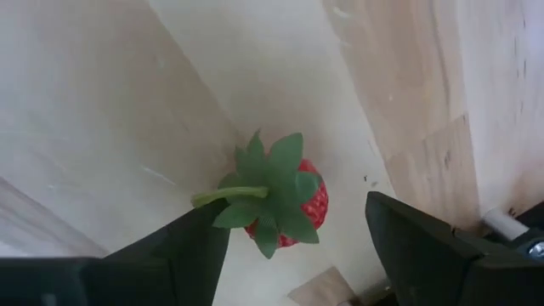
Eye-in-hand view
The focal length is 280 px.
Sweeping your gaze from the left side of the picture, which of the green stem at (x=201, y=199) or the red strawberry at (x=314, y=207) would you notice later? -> The red strawberry
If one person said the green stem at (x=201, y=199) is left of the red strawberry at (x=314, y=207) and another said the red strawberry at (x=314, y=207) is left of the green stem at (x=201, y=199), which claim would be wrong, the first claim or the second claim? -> The second claim
